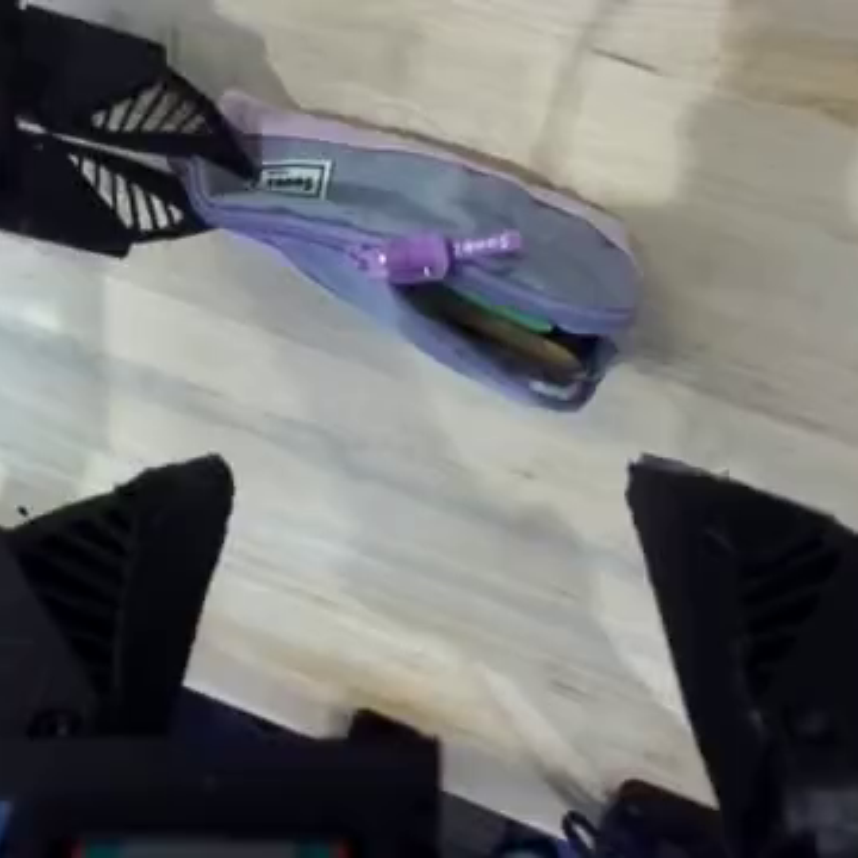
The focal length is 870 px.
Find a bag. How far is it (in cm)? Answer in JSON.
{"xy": [470, 258], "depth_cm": 35.3}
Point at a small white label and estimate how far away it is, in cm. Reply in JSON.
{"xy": [289, 177], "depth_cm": 37.9}
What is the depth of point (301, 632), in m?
0.55
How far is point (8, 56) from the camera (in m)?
0.32
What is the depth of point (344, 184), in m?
0.38
